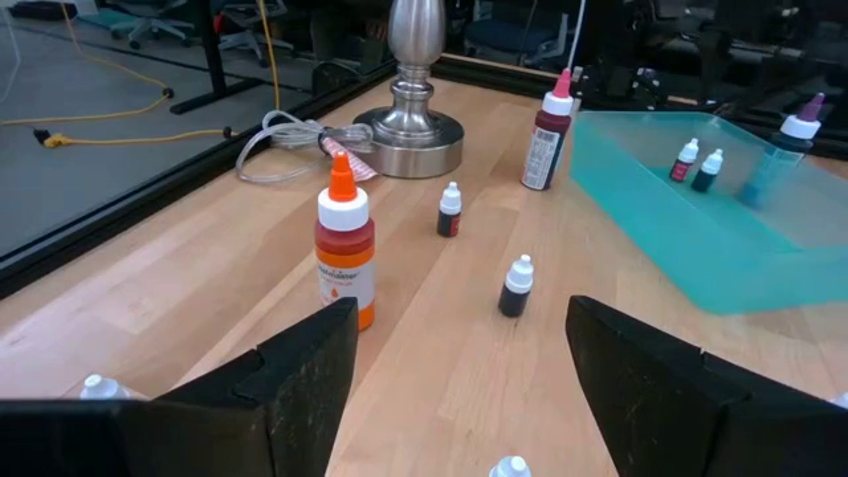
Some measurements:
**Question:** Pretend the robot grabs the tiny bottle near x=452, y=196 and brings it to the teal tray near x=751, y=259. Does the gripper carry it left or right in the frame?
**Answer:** Right.

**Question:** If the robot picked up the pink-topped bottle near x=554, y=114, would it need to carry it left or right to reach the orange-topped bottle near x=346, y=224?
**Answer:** Left.

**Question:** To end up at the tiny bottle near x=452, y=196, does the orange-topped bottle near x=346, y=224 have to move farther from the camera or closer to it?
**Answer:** Farther.

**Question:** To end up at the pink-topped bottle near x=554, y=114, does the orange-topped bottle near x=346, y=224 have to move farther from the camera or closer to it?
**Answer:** Farther.

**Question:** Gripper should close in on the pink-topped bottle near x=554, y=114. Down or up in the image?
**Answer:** Up.

